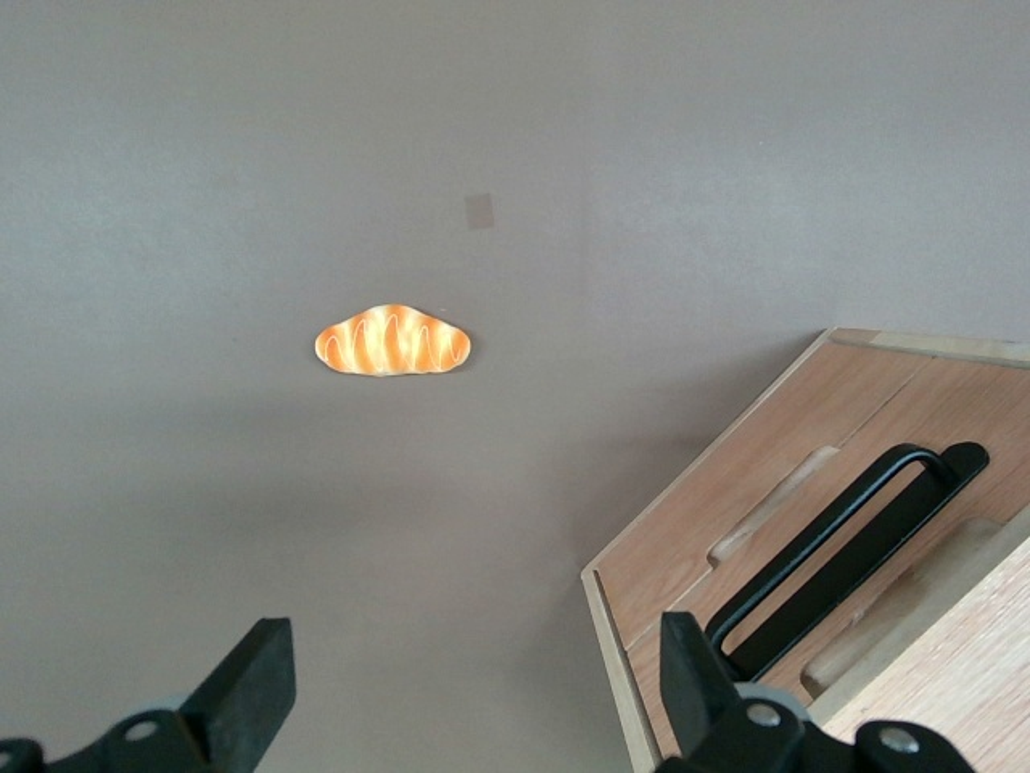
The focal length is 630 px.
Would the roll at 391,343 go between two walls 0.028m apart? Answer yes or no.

No.

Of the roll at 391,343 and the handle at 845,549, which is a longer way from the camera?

The roll.

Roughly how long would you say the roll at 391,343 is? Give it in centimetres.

13.9cm.

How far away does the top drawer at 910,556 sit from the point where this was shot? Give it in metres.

0.314m.

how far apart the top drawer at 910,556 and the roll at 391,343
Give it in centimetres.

39.8cm.

